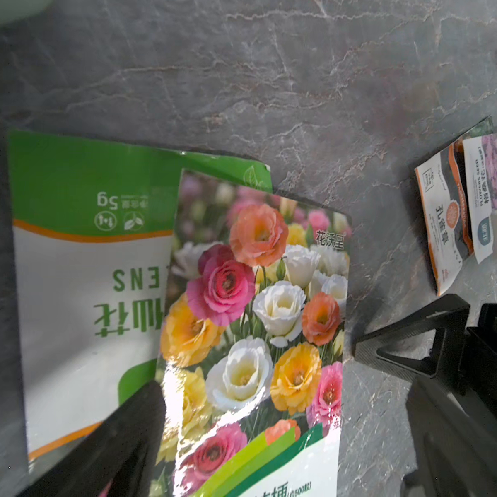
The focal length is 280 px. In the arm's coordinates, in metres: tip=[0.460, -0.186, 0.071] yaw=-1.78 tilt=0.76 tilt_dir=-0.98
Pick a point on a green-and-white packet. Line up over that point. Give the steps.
Green-and-white packet: pixel (77, 267)
Where the gripper would land: (232, 356)
Error right in the image ≈ -0.061 m
Error up in the image ≈ 0.042 m
Image right, in the arm's axes = (cos(yaw), sin(yaw)) = (cos(-1.78), sin(-1.78)) = (-0.208, -0.978)
Image up, in the arm's axes = (-sin(yaw), cos(yaw)) = (0.978, -0.208)
Move = error right × image right + error up × image up = -0.061 × (-0.208, -0.978) + 0.042 × (0.978, -0.208) = (0.054, 0.051) m
Goal = tip + move = (0.460, -0.186) + (0.054, 0.051) = (0.514, -0.135) m
Length of the move = √(0.054² + 0.051²) = 0.074 m
Already lined up (within 0.02 m)? 0.074 ≥ 0.02, so no
